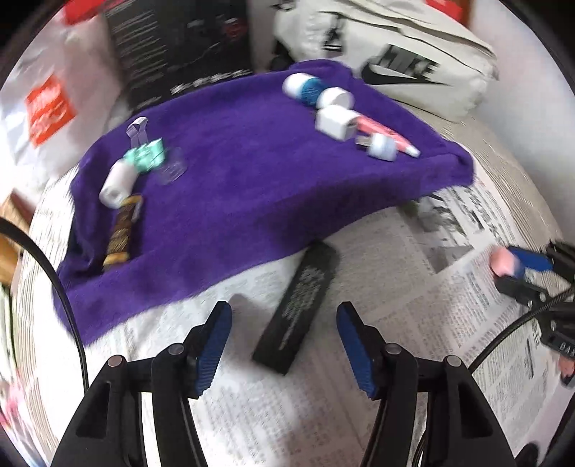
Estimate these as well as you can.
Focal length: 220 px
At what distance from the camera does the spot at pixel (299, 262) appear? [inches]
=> 5.1 inches
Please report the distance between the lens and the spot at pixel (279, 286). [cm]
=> 13.1 centimetres
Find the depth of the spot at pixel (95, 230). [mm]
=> 130 millimetres
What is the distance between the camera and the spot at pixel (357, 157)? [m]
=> 0.175 metres
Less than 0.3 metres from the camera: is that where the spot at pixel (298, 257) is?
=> yes
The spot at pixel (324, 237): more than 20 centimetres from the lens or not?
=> no
